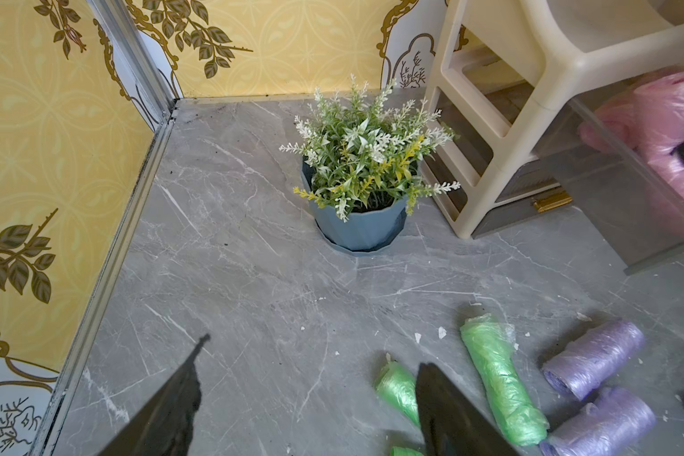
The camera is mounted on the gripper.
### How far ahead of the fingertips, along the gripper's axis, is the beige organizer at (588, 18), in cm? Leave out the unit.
24.8

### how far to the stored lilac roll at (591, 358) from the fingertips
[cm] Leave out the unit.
37.1

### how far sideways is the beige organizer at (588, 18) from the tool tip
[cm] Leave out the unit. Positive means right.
25.5

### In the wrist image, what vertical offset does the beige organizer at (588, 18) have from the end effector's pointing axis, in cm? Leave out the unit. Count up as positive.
11.0

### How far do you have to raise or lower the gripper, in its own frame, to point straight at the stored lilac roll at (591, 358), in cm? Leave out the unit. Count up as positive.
-17.6

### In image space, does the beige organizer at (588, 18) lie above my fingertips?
yes

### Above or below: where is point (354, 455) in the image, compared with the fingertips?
below

